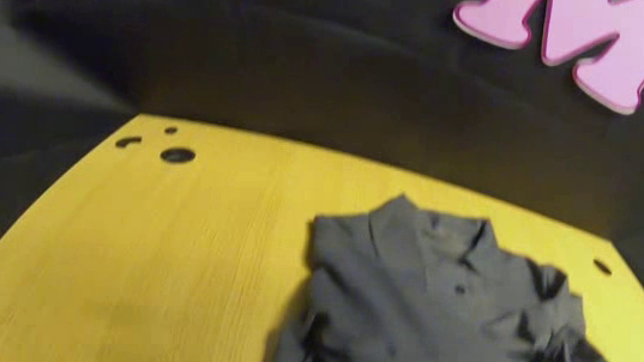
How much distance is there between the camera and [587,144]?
1.868ft

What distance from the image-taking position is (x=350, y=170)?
0.659 meters

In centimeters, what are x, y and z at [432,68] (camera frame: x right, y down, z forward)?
(15.2, -19.8, 53.9)

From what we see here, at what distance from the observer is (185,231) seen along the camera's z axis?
43.3cm

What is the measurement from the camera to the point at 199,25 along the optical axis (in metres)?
0.519

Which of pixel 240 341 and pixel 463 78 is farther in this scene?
pixel 463 78

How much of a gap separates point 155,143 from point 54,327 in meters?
0.401

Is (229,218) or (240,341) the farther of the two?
(229,218)

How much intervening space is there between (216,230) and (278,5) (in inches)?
14.01

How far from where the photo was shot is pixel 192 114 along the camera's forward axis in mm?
661

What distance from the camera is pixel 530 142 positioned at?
1.959 feet

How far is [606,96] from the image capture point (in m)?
0.493

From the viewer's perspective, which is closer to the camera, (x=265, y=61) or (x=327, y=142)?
(x=265, y=61)

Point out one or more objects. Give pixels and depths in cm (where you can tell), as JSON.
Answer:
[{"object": "wooden table", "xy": [95, 349], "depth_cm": 26.6}, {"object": "grey shirt", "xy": [440, 344]}, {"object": "black cloth wall", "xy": [357, 109], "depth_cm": 61.5}]

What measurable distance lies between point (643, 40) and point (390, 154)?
0.500m

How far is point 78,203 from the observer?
0.443 m

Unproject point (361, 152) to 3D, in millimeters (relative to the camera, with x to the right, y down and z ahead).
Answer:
(68, -58, 680)

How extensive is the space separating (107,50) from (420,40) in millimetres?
490
